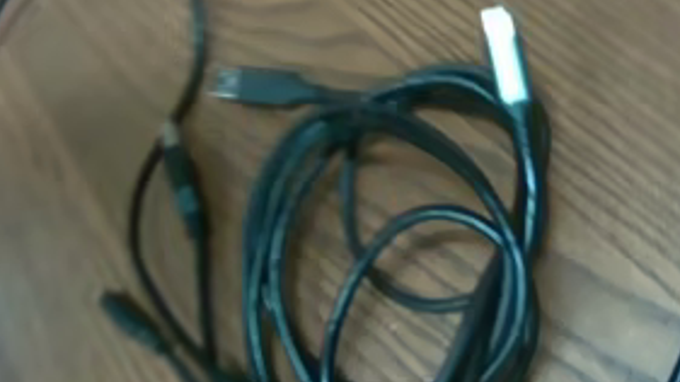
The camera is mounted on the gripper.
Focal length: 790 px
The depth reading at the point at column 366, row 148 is 11.4 in.
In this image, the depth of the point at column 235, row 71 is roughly 13.0 in.
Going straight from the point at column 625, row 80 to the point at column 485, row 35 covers 2.2 in.
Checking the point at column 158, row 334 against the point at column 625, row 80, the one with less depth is the point at column 625, row 80.
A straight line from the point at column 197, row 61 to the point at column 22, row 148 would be 3.9 in long.
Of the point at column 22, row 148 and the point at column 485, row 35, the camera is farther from the point at column 22, row 148.
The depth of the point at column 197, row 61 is 13.6 in.
